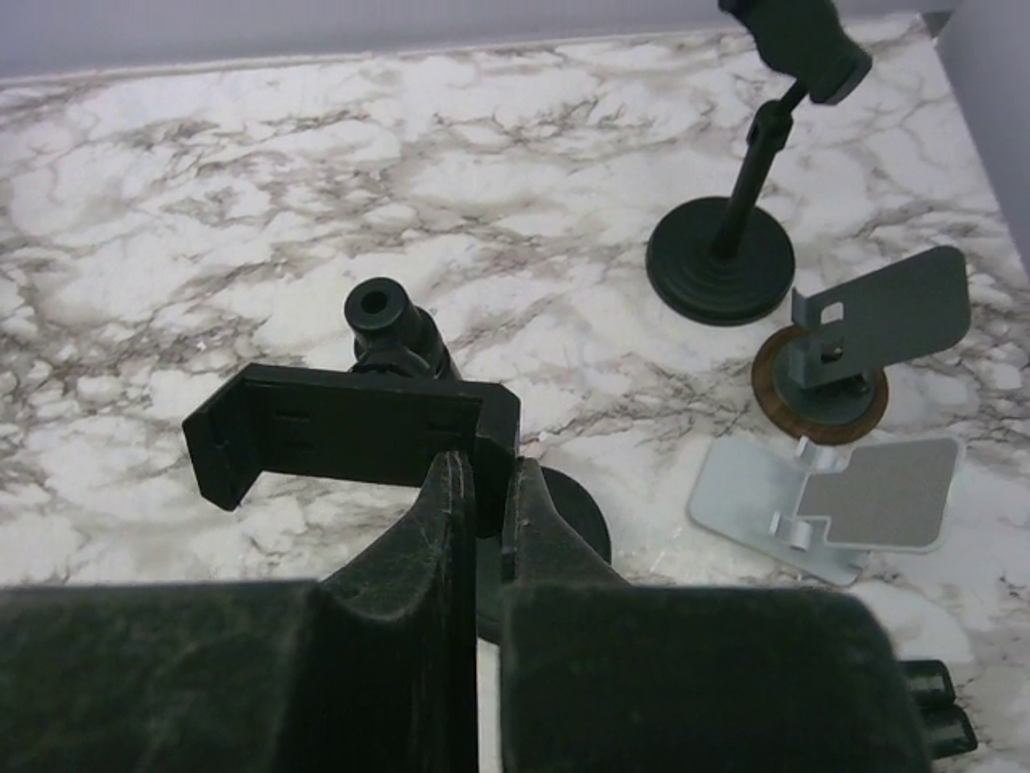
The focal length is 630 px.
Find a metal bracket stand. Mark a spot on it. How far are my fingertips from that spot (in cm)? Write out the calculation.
Where the fingertips would meet: at (495, 474), depth ≈ 14.9 cm
Metal bracket stand: at (816, 374), depth ≈ 39.1 cm
Ahead = object depth - fingertip depth = 39.1 - 14.9 = 24.2 cm
Right of the fingertips ≈ 19.1 cm
Down from the fingertips ≈ -3.0 cm
Total distance = √(ahead² + right² + down²) = √(24.2² + 19.1² + (-3.0)²) = 31.0 cm
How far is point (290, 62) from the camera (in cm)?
61.6
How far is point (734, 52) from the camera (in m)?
0.585
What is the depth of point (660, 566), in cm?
41.2
